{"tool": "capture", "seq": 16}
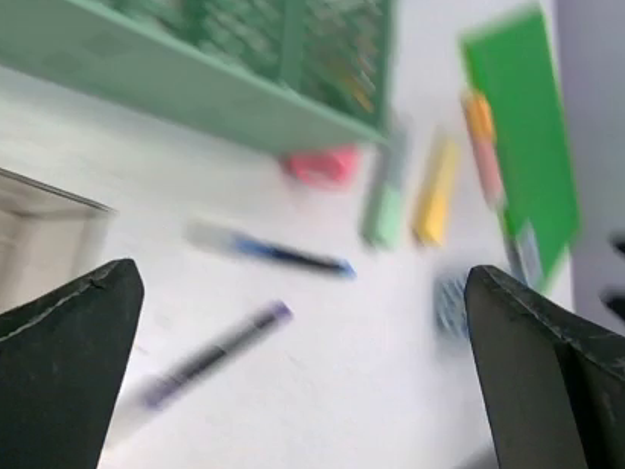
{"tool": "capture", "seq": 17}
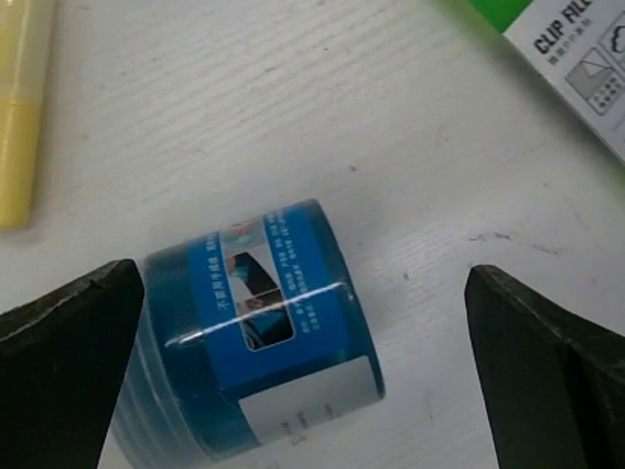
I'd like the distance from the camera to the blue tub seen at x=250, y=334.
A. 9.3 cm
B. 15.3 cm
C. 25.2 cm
B. 15.3 cm
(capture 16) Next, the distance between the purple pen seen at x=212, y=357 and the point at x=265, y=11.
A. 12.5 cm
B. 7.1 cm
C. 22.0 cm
C. 22.0 cm
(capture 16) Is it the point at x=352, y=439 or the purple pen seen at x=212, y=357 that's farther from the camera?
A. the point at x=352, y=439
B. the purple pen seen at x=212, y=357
A. the point at x=352, y=439
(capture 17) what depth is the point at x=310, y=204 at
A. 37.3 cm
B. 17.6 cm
B. 17.6 cm
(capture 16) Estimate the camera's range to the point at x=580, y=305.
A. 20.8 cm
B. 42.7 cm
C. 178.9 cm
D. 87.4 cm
D. 87.4 cm
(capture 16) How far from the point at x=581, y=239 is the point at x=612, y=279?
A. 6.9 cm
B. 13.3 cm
A. 6.9 cm
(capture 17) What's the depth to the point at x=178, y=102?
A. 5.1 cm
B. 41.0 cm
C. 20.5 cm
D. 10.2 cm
C. 20.5 cm
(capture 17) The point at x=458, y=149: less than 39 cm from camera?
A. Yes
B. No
A. Yes
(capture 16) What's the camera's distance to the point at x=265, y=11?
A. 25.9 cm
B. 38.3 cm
B. 38.3 cm
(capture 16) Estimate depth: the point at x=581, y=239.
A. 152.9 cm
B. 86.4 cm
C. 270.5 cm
B. 86.4 cm
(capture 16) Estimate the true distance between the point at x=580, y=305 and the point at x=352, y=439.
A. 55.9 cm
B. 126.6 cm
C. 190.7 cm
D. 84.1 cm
A. 55.9 cm
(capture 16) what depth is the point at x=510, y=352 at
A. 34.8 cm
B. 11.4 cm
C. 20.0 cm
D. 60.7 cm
B. 11.4 cm
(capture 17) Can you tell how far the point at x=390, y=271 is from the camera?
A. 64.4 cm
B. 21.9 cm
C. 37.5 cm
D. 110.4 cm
B. 21.9 cm
